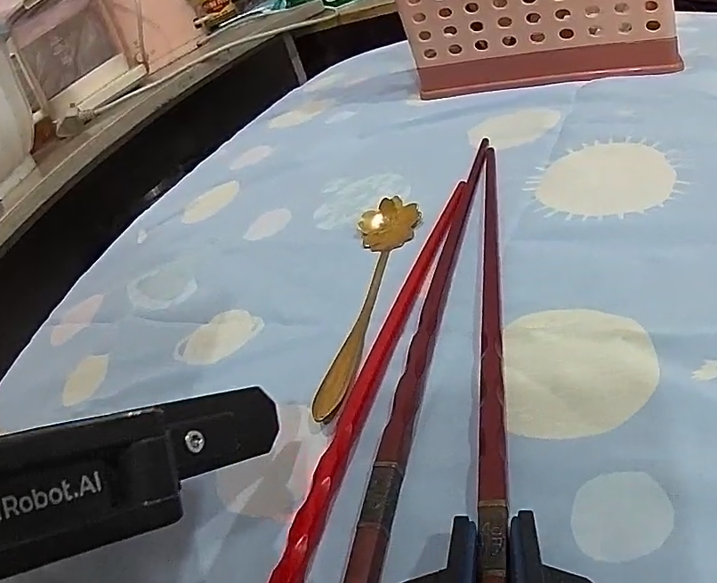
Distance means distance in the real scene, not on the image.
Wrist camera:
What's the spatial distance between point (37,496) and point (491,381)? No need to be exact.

Somewhere around 120 mm.

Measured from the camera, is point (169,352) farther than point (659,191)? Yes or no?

Yes.

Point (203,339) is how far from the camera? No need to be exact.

239 mm or so.

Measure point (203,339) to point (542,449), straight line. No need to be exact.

approx 160 mm

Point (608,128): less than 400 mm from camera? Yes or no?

Yes.

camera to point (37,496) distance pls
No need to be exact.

The camera is 75 mm from point (37,496).

